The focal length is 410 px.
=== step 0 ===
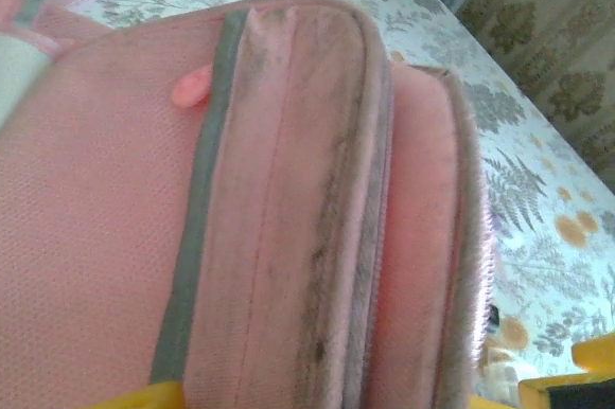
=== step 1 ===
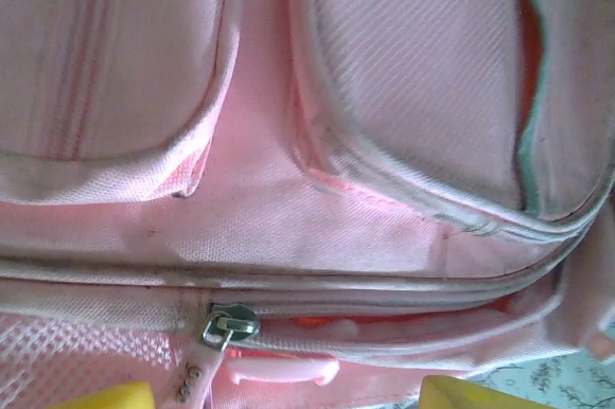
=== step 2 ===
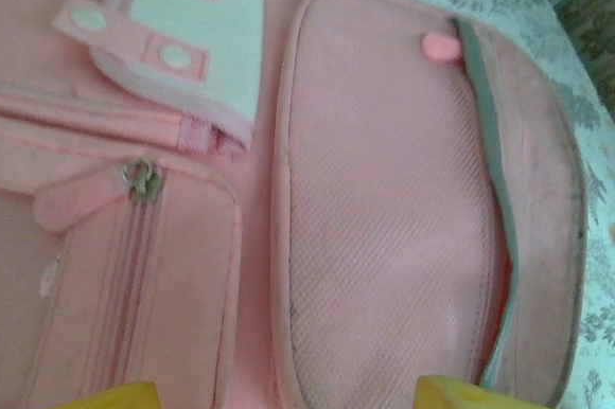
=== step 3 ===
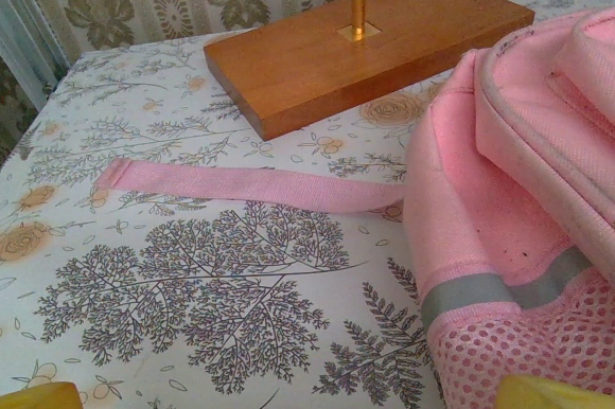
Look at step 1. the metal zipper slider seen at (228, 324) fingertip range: 1.0 inches.
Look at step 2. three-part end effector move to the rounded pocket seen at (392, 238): 1.7 inches to the right, 0.2 inches up, 3.1 inches forward.
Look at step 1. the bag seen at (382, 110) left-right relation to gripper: Right.
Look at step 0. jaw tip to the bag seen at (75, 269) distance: 2.9 inches.
